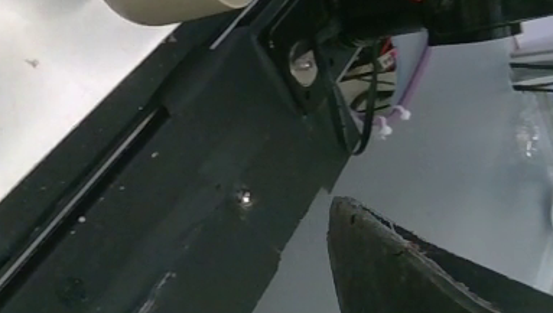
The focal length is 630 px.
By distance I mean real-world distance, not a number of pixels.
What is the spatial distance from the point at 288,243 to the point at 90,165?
0.540ft

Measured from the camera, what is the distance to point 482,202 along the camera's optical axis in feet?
2.24

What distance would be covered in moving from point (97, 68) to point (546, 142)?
2.247 ft

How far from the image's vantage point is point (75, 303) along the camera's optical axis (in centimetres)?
29.3

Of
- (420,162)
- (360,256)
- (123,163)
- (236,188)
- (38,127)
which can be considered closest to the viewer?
(360,256)

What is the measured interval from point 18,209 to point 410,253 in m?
0.21

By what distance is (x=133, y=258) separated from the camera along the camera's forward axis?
32.2 cm

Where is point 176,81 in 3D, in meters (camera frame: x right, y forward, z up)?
(-0.058, 0.356, 0.043)

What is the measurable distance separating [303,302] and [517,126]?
439mm

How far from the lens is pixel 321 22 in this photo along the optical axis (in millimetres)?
451

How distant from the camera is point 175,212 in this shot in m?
0.35

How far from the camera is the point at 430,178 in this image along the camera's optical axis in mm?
595

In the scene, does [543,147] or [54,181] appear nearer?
[54,181]

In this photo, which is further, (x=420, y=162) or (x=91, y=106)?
(x=420, y=162)

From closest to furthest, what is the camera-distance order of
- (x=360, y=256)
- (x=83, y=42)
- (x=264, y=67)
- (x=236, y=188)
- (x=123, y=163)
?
1. (x=360, y=256)
2. (x=83, y=42)
3. (x=123, y=163)
4. (x=236, y=188)
5. (x=264, y=67)

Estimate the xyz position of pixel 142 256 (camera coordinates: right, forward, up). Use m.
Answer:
(-0.071, 0.326, -0.053)

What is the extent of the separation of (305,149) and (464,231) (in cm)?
27.1

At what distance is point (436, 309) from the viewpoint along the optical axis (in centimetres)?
9.5

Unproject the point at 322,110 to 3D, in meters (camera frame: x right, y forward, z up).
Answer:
(0.031, 0.458, 0.033)

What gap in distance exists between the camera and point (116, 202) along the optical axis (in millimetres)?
316

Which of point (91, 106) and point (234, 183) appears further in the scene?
point (234, 183)

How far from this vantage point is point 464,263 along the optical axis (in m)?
0.11

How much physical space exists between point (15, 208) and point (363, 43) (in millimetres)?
304
